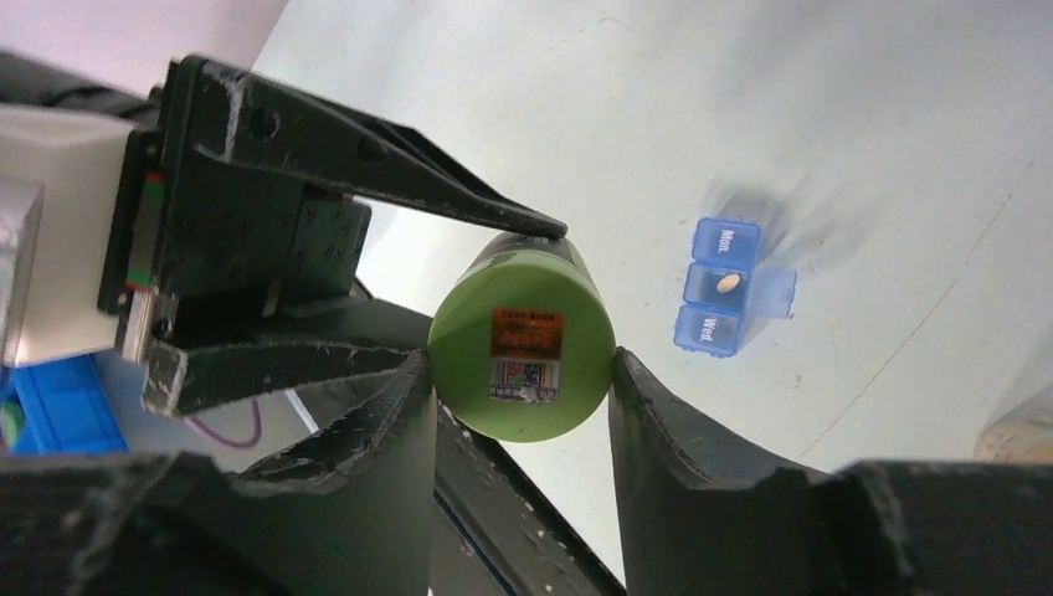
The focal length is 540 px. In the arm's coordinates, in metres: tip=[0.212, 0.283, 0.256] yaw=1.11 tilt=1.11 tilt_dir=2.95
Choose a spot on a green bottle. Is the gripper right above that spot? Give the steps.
Green bottle: pixel (520, 338)
Where the gripper would land: (695, 375)
Gap right in the picture ≈ 0.008 m, after correcting for the viewing angle (in raw pixels, the point is left of the landing spot)
Gap up in the picture ≈ 0.005 m
Picture right, in the arm's axes = (cos(yaw), sin(yaw)) = (cos(1.11), sin(1.11)) = (0.445, 0.896)
Picture up, in the arm's axes = (-sin(yaw), cos(yaw)) = (-0.896, 0.445)
Move = gap right · picture right + gap up · picture up = 0.008 · (0.445, 0.896) + 0.005 · (-0.896, 0.445) = (-0.001, 0.009) m
Goal = tip + move = (0.212, 0.283) + (-0.001, 0.009) = (0.211, 0.292) m
Distance to move = √((-0.001)² + 0.009²) = 0.009 m
Lined up (within 0.02 m)? 0.009 < 0.02, so yes
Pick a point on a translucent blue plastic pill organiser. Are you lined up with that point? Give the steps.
Translucent blue plastic pill organiser: pixel (736, 292)
Where the gripper would land: (695, 375)
Gap right in the picture ≈ 0.031 m
Gap up in the picture ≈ 0.051 m
Picture right, in the arm's axes = (cos(yaw), sin(yaw)) = (cos(1.11), sin(1.11)) = (0.445, 0.896)
Picture up, in the arm's axes = (-sin(yaw), cos(yaw)) = (-0.896, 0.445)
Move = gap right · picture right + gap up · picture up = 0.031 · (0.445, 0.896) + 0.051 · (-0.896, 0.445) = (-0.032, 0.050) m
Goal = tip + move = (0.212, 0.283) + (-0.032, 0.050) = (0.180, 0.333) m
Distance to move = √((-0.032)² + 0.050²) = 0.059 m
Lined up (within 0.02 m)? 0.059 ≥ 0.02, so no
